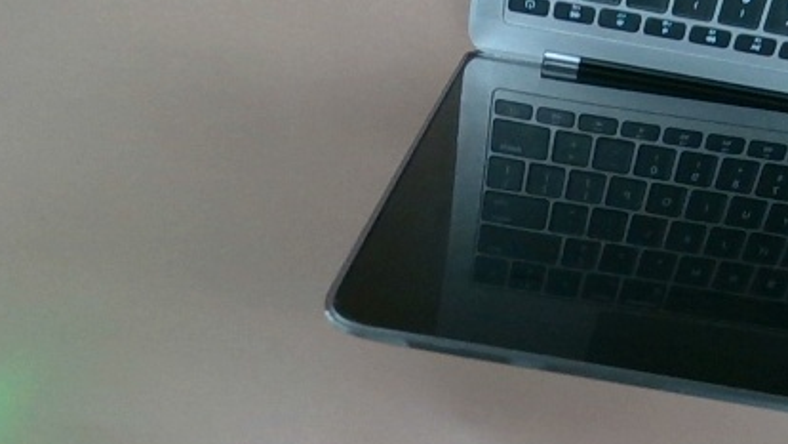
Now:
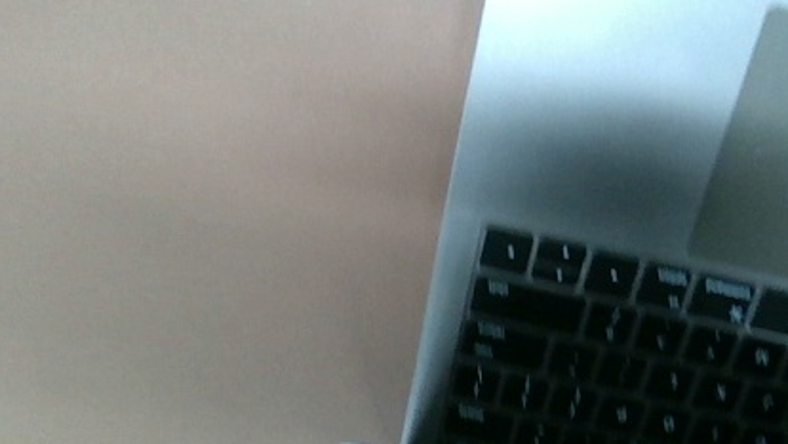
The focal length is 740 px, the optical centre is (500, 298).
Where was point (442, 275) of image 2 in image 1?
out of view
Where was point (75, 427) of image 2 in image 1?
[163, 23]
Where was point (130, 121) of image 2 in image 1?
out of view
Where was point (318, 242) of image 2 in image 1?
out of view
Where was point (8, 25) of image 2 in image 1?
out of view
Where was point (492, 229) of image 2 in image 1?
out of view
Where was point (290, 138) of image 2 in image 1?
out of view
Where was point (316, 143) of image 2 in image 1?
out of view
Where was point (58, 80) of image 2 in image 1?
out of view
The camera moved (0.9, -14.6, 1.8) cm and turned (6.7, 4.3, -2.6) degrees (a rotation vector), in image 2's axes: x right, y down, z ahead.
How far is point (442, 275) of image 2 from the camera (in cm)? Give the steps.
In image 1: out of view, so can't triangulate
Estimated depth ≈ 26.6 cm
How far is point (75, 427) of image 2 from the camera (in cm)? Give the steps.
In image 1: (163, 23)
Lens distortion: small
Without the rotation = (163, 23) rotated by (-6.7, -4.3, 2.6) degrees = (119, 94)
Disparity in y = 94 - 427 = -333 px
Pixels from centre = 94 - 298 = -204 px
Depth = (focal length · move down - pixels from centre · move ahead) / disparity = (740 · (-14.6) - (-204) · 1.8) / (-333) = (-10804 - (-367.2)) / (-333) = -10436.8 / (-333) = 31.3 cm
